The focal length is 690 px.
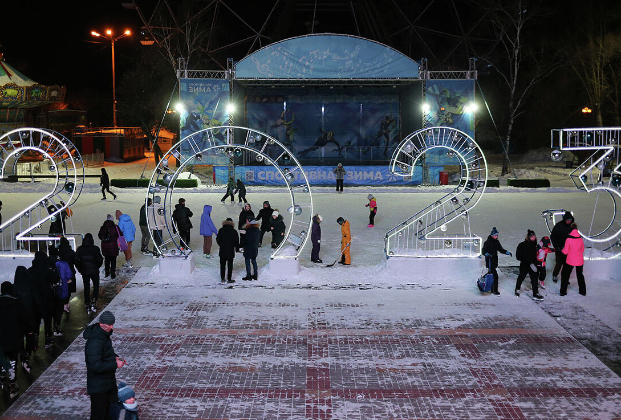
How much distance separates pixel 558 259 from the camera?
14.0 m

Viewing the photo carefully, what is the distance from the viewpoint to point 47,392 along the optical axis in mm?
8793

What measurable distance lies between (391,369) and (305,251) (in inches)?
310

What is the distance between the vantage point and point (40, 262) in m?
10.6

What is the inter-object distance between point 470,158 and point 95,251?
19033mm

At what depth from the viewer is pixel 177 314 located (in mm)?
12177

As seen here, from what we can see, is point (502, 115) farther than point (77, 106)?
No

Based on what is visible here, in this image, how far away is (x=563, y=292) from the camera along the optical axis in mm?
13423

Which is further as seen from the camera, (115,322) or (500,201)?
(500,201)

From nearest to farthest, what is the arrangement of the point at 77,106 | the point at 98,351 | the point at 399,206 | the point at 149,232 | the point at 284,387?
the point at 98,351, the point at 284,387, the point at 149,232, the point at 399,206, the point at 77,106

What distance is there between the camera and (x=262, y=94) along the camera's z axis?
38139mm

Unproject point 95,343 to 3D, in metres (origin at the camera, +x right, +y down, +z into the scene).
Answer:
(-2.23, 1.39, 7.12)

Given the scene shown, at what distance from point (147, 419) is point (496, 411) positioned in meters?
4.16

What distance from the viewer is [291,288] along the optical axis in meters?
14.0

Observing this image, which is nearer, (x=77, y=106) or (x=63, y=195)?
(x=63, y=195)

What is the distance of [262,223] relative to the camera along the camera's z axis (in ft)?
57.0

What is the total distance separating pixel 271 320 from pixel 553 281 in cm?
626

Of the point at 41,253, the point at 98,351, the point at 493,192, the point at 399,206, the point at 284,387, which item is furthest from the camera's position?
the point at 493,192

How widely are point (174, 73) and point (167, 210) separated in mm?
29374

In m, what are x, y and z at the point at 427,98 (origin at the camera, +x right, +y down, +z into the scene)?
(5.66, -5.36, 33.26)

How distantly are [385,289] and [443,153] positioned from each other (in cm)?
2056

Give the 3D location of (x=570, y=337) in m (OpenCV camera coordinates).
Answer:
(4.14, 2.04, 10.97)

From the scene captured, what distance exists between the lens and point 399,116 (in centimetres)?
3857
